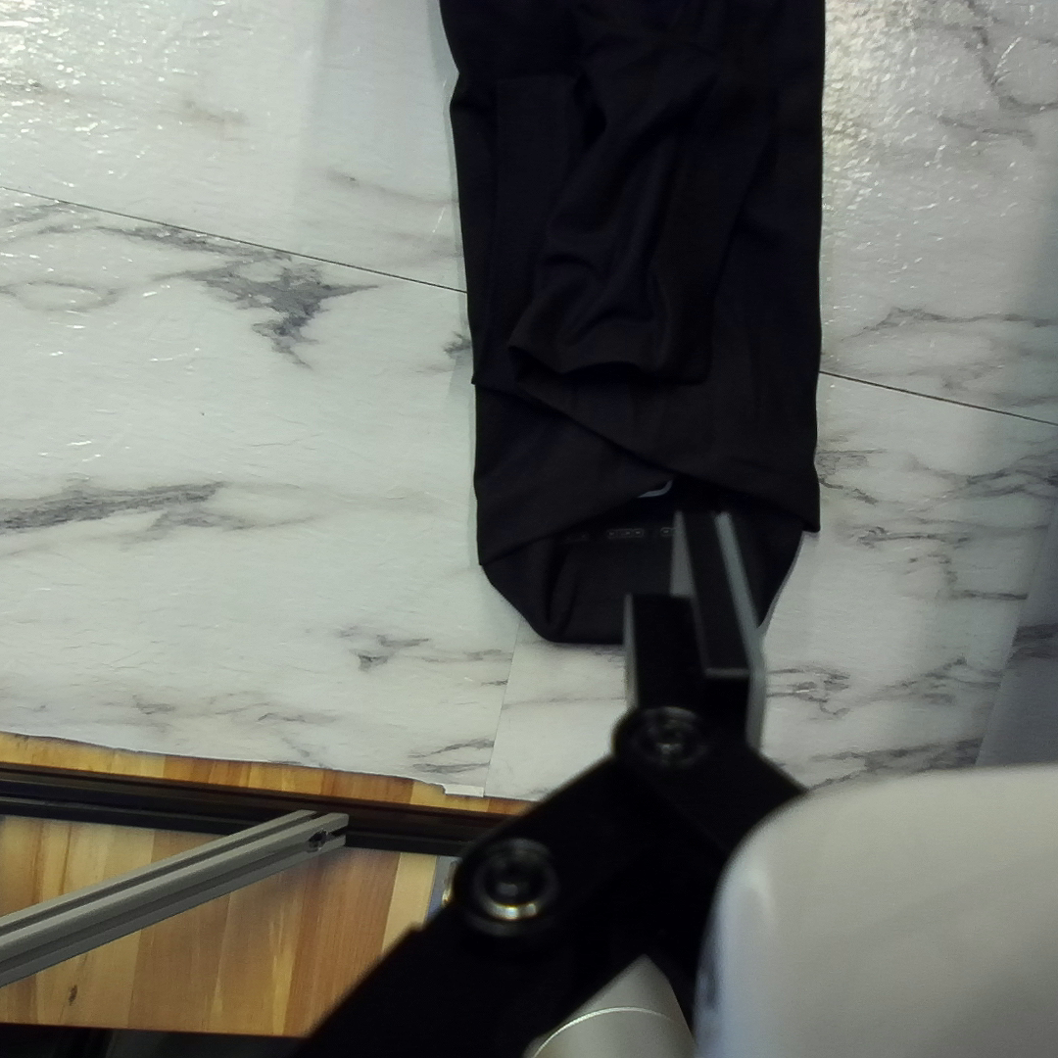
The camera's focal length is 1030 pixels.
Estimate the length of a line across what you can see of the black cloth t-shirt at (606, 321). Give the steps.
Actual size ≈ 18.6 cm
Opposite edges: (470, 321), (818, 321)
Size in the image = 818 - 470 = 348 px
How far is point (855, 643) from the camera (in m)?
0.620
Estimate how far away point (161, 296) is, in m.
0.503
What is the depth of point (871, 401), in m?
0.585
